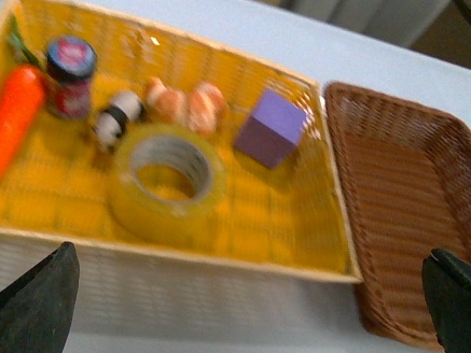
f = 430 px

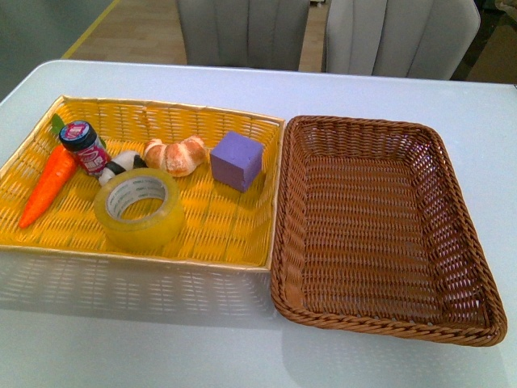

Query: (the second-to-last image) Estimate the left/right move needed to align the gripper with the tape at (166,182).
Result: 5.1 cm to the left.
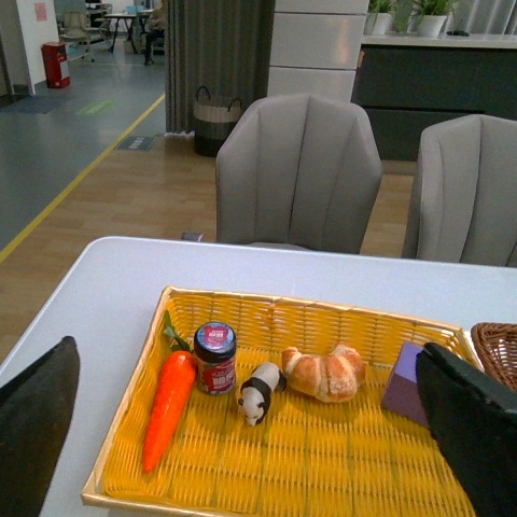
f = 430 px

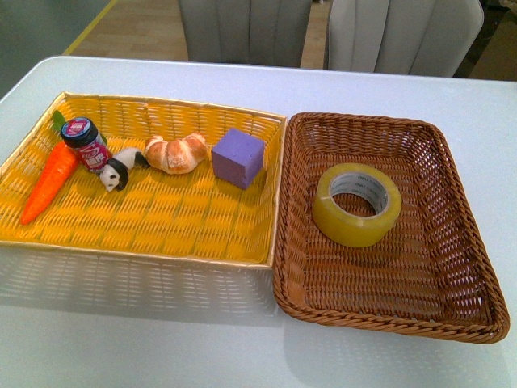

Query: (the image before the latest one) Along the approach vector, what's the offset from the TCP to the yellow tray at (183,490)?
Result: 16.7 cm.
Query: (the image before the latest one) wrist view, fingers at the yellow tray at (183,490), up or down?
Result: Down.
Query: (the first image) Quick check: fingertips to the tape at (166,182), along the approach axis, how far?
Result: 31.4 cm.
